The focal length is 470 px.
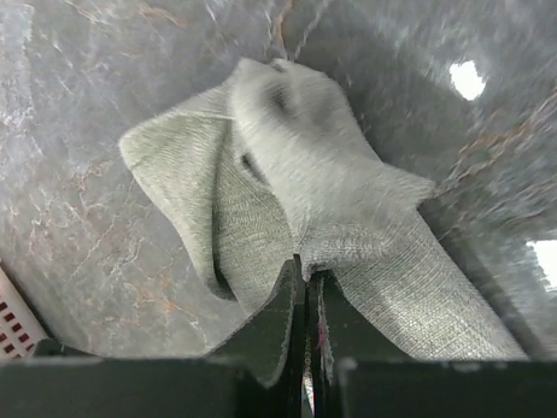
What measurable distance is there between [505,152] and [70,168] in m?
0.228

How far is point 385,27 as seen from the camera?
4.95 inches

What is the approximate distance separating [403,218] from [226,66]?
0.082 metres

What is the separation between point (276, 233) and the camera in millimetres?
181

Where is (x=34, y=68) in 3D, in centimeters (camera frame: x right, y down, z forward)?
(-12.1, -7.0, 24.2)

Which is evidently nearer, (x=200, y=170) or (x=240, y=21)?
(x=240, y=21)

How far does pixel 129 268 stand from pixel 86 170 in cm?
6.2

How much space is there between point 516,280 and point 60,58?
0.700 feet

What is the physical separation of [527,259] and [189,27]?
13.5 cm

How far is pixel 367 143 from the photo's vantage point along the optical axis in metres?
0.141

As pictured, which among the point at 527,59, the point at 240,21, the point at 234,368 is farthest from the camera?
the point at 240,21

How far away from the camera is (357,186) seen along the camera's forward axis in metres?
0.136

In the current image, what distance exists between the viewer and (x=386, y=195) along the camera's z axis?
13.5 centimetres

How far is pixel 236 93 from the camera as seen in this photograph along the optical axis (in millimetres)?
155

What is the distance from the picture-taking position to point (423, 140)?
0.440ft

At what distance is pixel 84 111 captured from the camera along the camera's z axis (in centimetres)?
23.3

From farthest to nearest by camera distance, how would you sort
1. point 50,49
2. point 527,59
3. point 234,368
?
point 50,49, point 527,59, point 234,368

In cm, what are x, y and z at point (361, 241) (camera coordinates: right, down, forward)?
(2.5, 1.0, 13.9)

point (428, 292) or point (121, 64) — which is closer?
point (428, 292)

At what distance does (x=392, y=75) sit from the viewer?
0.430 feet

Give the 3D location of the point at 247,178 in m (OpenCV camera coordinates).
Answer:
(-0.011, -0.011, 0.174)

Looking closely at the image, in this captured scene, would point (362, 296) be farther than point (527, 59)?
Yes

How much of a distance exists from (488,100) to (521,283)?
0.057 meters
